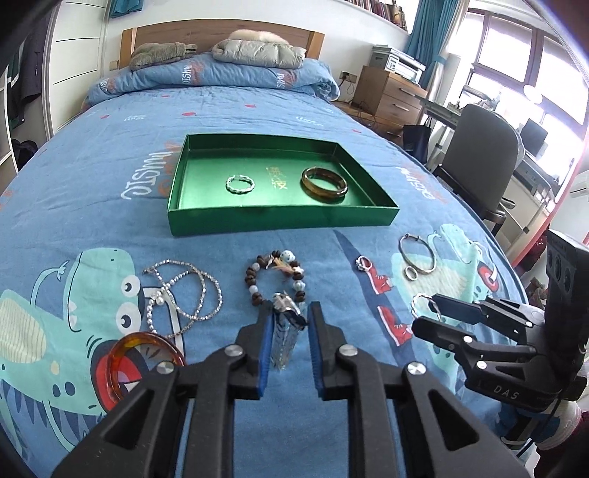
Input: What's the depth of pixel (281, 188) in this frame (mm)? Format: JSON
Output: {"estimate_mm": 315}
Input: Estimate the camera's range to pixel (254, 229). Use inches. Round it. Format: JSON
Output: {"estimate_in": 10}
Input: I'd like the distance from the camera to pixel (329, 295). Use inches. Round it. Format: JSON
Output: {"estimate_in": 9}
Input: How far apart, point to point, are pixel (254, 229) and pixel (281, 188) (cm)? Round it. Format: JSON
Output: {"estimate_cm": 10}
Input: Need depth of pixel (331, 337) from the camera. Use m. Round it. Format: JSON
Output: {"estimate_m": 0.09}
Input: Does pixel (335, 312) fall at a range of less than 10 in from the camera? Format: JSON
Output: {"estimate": true}
